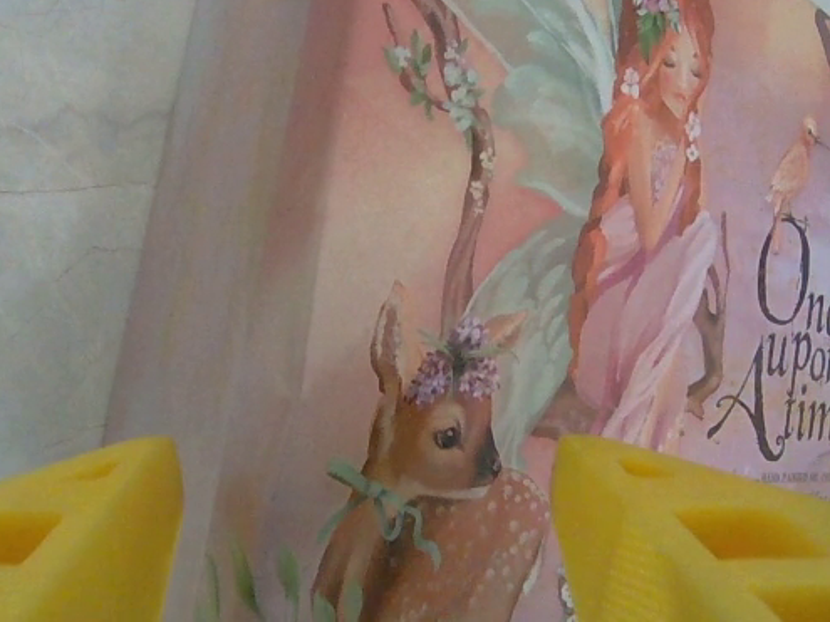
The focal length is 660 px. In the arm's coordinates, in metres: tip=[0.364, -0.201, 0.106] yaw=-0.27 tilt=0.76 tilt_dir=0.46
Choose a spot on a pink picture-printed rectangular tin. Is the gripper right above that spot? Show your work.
Pink picture-printed rectangular tin: at (611, 212)
Spot straight below the gripper: (366, 471)
Error right in the image ~ 0.053 m
Error up in the image ~ 0.037 m
Image right, in the arm's axes = (cos(yaw), sin(yaw)) = (cos(-0.27), sin(-0.27)) = (0.964, -0.267)
Image up, in the arm's axes = (-sin(yaw), cos(yaw)) = (0.267, 0.964)
Move = error right * image right + error up * image up = 0.053 * (0.964, -0.267) + 0.037 * (0.267, 0.964) = (0.061, 0.022) m
Goal = tip + move = (0.364, -0.201) + (0.061, 0.022) = (0.425, -0.179) m
Length of the move = sqrt(0.061**2 + 0.022**2) = 0.065 m
Lined up (within 0.02 m)? 0.065 >= 0.02, so no
